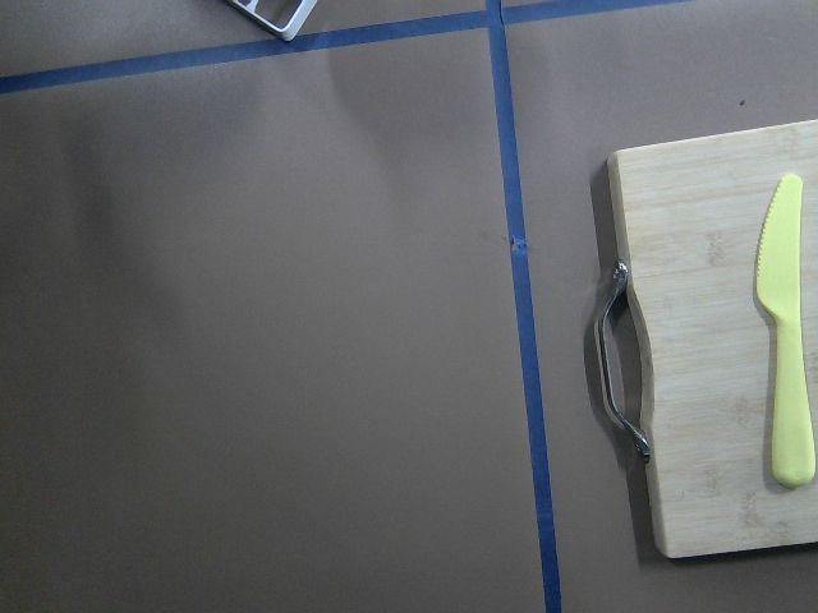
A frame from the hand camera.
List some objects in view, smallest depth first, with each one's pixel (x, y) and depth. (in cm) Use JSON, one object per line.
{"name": "yellow plastic knife", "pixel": [779, 282], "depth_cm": 32.2}
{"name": "wooden cutting board", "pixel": [690, 213], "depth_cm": 32.5}

